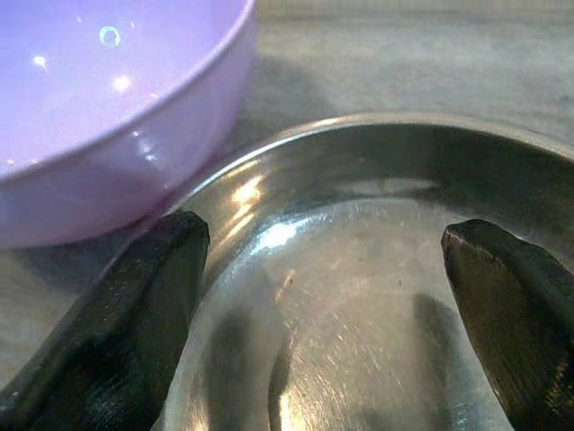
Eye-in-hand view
Pixel x=535, y=217 closer than 7cm to the lens?
1) No
2) Yes

1) No

What's the length of the vector from pixel x=106, y=40 to pixel x=441, y=185?
1) 12.4cm
2) 18.7cm

2) 18.7cm

How distant is pixel x=199, y=327 from pixel x=188, y=307?
1) 1.9cm
2) 3.3cm

2) 3.3cm

